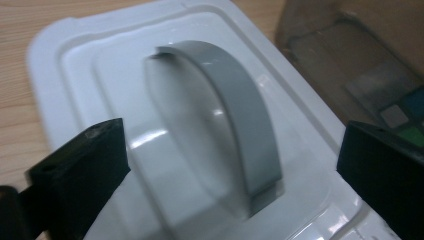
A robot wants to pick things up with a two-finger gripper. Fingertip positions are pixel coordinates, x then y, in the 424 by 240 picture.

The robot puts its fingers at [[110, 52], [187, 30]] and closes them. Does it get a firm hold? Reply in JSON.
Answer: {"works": false, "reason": "misses"}

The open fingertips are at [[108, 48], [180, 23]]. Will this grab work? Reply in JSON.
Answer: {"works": false, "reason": "misses"}

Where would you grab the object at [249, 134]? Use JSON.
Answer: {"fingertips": [[172, 140], [272, 96]]}

